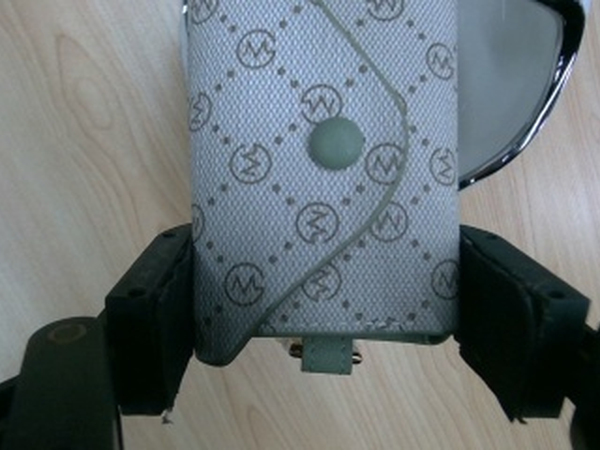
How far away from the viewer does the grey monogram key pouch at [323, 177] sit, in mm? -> 77 mm
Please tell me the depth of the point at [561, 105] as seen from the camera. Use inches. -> 10.4 in
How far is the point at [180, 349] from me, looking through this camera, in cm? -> 7.5 cm
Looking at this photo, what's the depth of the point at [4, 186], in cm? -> 18.4 cm
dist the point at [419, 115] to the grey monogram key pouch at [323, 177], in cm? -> 2.2 cm
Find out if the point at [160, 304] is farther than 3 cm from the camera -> yes
